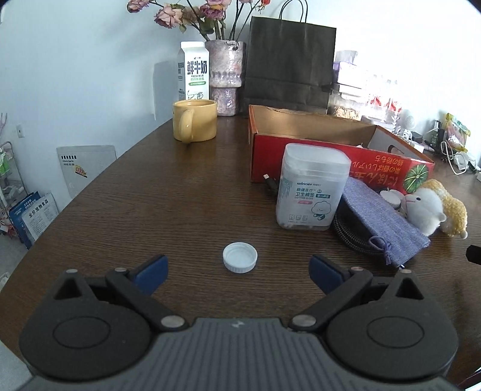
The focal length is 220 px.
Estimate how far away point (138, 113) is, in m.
0.78
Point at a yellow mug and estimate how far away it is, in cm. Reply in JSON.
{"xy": [194, 118], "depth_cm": 41.2}
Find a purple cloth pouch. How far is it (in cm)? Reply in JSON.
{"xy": [394, 236], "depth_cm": 18.7}
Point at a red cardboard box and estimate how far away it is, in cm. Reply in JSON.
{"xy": [386, 162], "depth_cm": 28.2}
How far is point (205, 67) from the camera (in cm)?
54.1
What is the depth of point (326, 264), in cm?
11.4
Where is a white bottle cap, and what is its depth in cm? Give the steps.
Location: (239, 255)
Edges: (223, 257), (257, 257)
Size in pixels = 257 - 223 = 34 px
Actual size ≈ 3.0 cm
Distance = focal length × actual size / size in pixels = 220 × 3.0 / 34 = 19.4 cm
